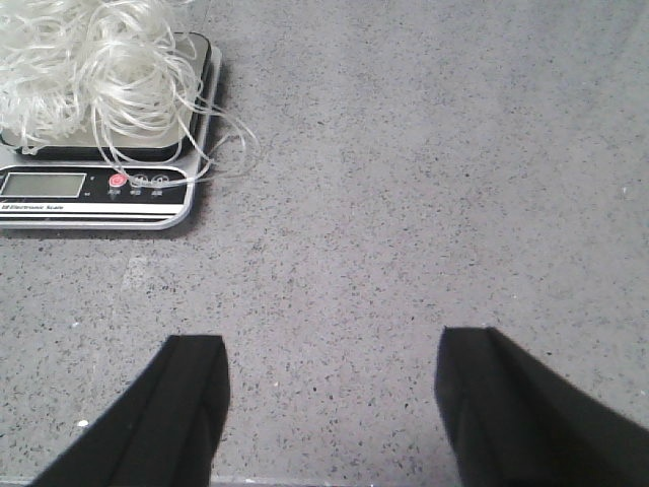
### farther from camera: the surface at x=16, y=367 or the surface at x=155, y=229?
the surface at x=155, y=229

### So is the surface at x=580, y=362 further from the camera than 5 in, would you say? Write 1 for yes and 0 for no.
1

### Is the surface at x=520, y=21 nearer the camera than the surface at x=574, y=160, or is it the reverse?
the surface at x=574, y=160

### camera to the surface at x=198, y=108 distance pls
about 14.9 in

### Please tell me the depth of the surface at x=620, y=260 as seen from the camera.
about 13.2 in

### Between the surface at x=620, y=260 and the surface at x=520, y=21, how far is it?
about 11.3 in

